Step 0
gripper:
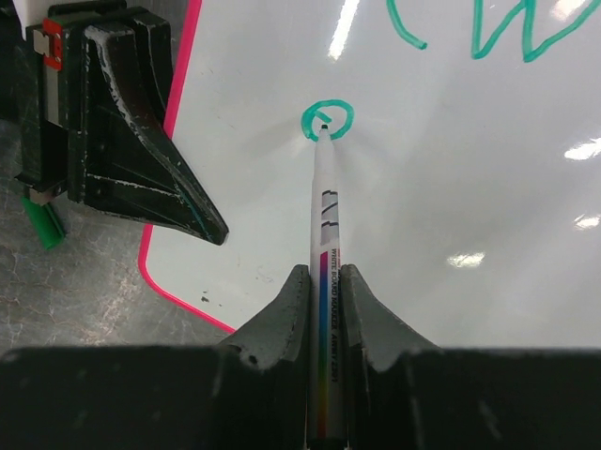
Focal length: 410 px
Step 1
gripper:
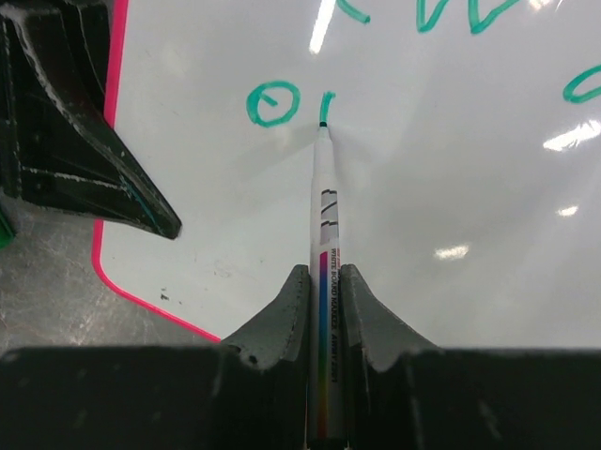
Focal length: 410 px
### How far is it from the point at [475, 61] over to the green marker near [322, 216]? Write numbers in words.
eight centimetres

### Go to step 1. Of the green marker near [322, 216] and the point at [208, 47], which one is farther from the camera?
the point at [208, 47]

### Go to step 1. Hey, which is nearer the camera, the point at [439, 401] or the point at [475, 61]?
the point at [439, 401]

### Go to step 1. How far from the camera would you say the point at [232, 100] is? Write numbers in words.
eighteen centimetres

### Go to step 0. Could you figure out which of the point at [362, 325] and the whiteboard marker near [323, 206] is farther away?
the whiteboard marker near [323, 206]

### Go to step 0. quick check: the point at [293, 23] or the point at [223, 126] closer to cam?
the point at [293, 23]

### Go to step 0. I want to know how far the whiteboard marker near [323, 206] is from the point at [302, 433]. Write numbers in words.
eight centimetres

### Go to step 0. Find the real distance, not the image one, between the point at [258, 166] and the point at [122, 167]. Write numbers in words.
eight centimetres

